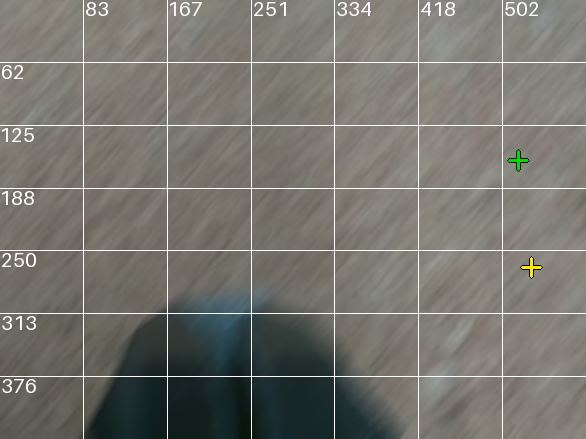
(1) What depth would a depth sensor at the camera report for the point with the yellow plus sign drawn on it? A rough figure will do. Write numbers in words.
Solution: twelve centimetres
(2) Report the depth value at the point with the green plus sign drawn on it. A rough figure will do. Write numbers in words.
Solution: thirteen centimetres
